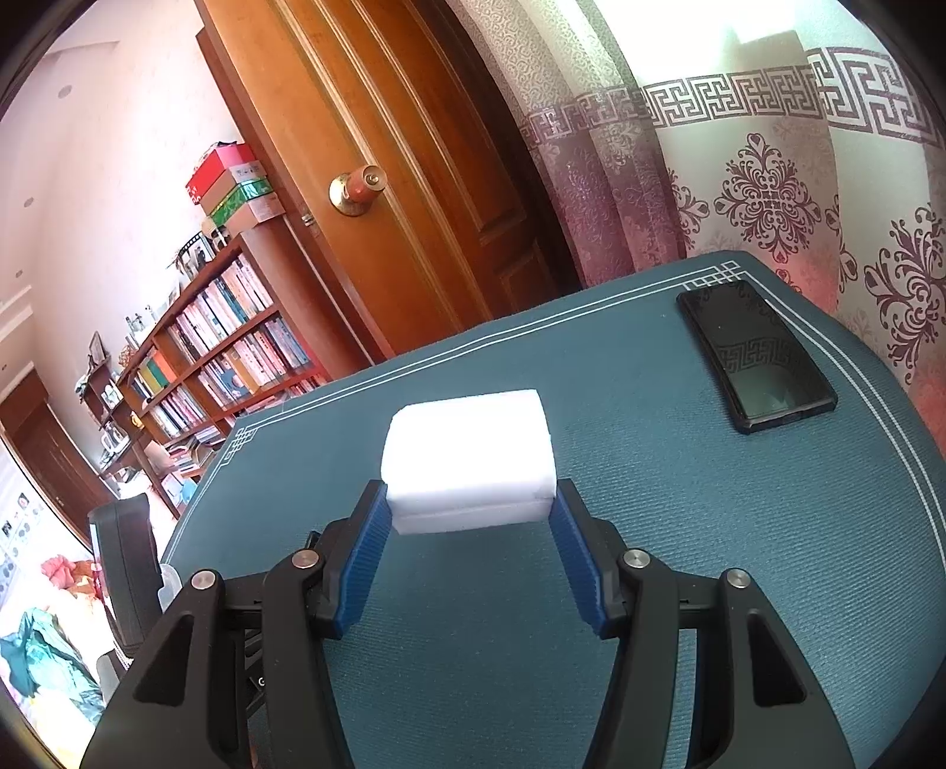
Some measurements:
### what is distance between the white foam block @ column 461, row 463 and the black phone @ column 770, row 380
19.9 centimeters

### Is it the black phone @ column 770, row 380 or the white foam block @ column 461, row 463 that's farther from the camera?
the black phone

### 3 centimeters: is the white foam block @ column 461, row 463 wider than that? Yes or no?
yes

